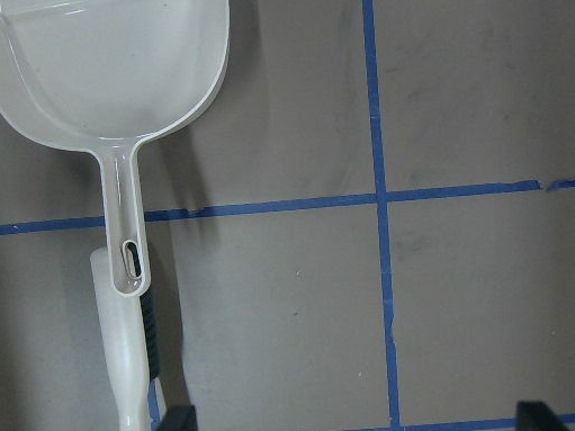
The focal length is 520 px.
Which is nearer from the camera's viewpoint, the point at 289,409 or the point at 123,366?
the point at 123,366

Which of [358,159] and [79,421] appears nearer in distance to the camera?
[358,159]

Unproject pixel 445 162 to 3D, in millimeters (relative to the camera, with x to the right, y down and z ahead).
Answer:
(151, -51, 494)

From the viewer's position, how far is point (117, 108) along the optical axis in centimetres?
50.9

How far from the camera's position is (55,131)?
48.2 cm

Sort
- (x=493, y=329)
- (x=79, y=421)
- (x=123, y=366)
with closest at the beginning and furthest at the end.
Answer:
(x=123, y=366) < (x=493, y=329) < (x=79, y=421)

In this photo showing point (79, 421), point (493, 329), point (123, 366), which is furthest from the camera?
point (79, 421)

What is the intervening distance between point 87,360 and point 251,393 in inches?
6.64

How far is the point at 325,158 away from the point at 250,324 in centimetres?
18.0

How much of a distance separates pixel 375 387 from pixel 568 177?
0.913 feet

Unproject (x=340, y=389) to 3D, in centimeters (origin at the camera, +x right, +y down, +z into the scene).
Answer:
(5.3, 17.5, 51.8)

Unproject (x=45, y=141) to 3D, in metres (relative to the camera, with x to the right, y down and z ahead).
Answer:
(-0.203, -0.062, 0.452)

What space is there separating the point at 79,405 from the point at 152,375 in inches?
3.90

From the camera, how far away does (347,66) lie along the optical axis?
1.618ft

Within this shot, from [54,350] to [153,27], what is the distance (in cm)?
33.2

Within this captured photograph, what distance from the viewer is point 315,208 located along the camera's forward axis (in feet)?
1.660

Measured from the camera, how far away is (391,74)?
491 mm

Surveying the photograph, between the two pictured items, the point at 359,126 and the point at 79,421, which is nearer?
the point at 359,126

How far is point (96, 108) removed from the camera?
1.673ft

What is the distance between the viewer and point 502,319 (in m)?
0.502

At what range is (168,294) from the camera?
522 mm

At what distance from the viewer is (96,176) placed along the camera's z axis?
20.39 inches

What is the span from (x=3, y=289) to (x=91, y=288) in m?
0.089
